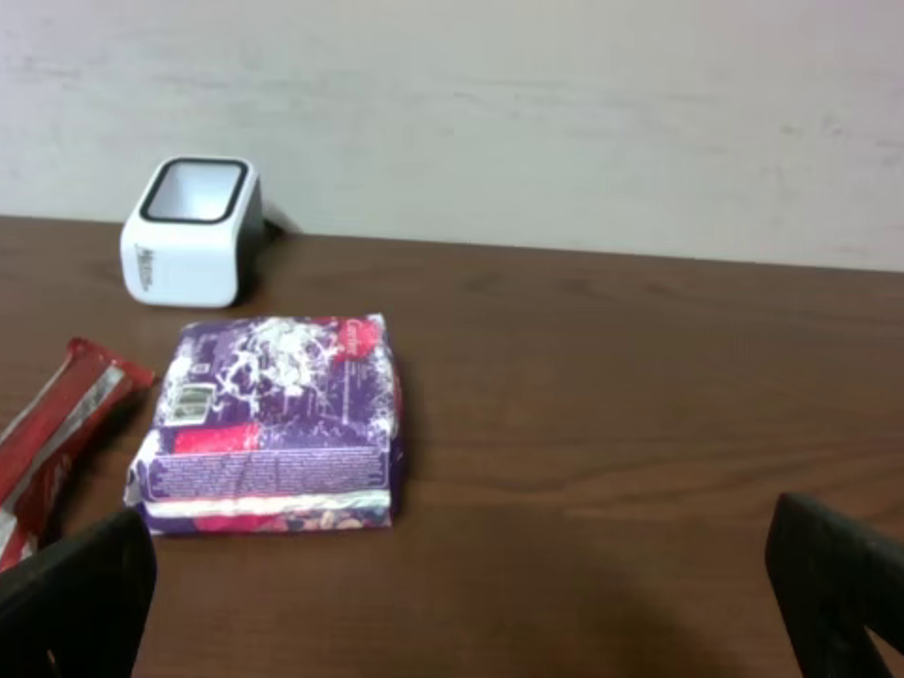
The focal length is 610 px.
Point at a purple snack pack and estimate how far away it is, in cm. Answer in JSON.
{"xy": [268, 458], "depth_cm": 27.0}
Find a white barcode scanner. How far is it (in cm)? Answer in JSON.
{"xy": [193, 228], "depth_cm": 45.5}
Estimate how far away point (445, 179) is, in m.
0.579
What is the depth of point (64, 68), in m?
0.546
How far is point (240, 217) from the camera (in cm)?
46.8
